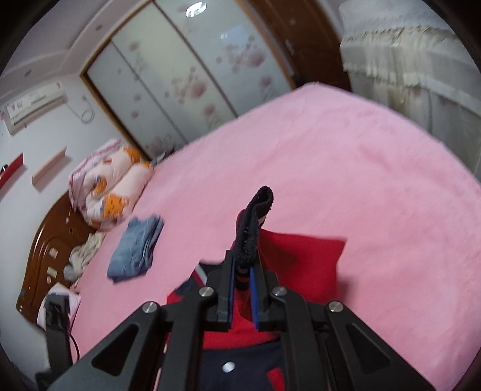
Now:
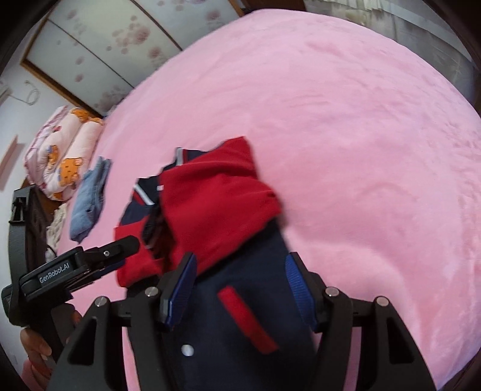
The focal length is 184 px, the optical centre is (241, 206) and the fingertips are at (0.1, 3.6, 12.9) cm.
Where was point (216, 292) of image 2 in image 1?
[265, 372]
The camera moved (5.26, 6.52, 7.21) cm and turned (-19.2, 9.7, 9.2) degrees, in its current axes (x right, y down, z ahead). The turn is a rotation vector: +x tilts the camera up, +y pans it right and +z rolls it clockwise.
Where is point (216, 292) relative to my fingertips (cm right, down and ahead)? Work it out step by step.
In image 1: (265, 372)
Lens distortion: too large to triangulate
Depth ≈ 18.3 cm
Right of the camera ≈ -2.6 cm
Down from the camera ≈ 9.3 cm
From the fingertips = (right, down, depth) - fingertips = (-2.6, 9.3, 18.3) - (0.1, 3.6, 12.9) = (-2.7, 5.7, 5.4) cm
Between the fingers? no
